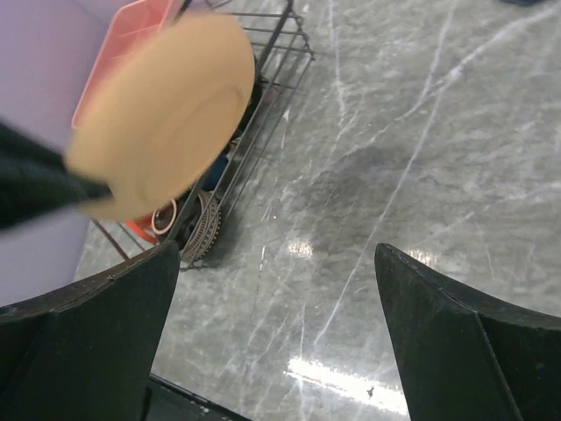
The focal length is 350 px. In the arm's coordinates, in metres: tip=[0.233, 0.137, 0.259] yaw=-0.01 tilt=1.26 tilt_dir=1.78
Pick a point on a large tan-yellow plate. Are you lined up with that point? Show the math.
Large tan-yellow plate: pixel (159, 122)
Going straight down, the gripper lands at: (424, 293)
Error right in the picture ~ -0.086 m
Error up in the picture ~ 0.090 m
Picture right, in the arm's axes = (cos(yaw), sin(yaw)) = (cos(-0.01), sin(-0.01)) = (1.000, -0.010)
Picture up, in the arm's axes = (-sin(yaw), cos(yaw)) = (0.010, 1.000)
Move = error right * picture right + error up * picture up = -0.086 * (1.000, -0.010) + 0.090 * (0.010, 1.000) = (-0.085, 0.091) m
Goal = tip + move = (0.233, 0.137) + (-0.085, 0.091) = (0.148, 0.228) m
Length of the move = sqrt((-0.085)**2 + 0.091**2) = 0.125 m
Lined up (within 0.02 m)? 0.125 >= 0.02, so no
